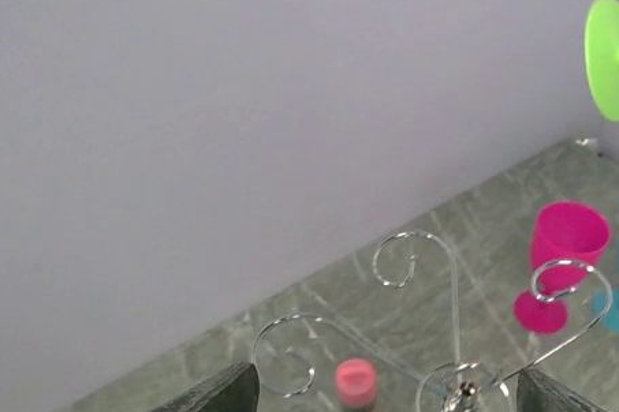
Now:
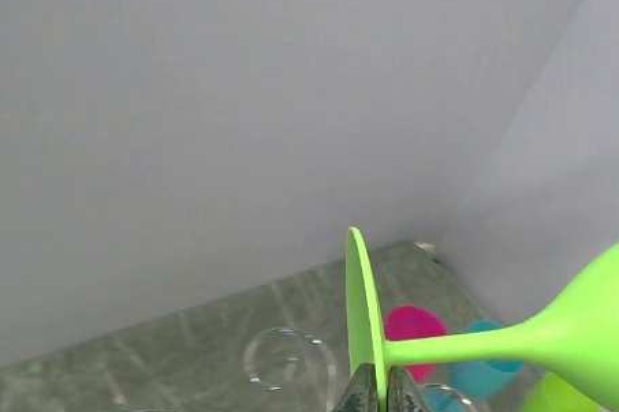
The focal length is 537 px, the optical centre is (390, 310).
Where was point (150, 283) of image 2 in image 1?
[319, 231]
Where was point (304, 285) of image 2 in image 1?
[460, 208]
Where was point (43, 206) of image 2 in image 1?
[216, 180]
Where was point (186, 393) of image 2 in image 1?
[366, 322]
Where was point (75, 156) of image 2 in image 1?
[229, 131]
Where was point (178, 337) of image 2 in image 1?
[352, 275]
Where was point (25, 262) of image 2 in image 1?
[216, 231]
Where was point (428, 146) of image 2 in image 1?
[563, 29]
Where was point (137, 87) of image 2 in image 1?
[260, 55]
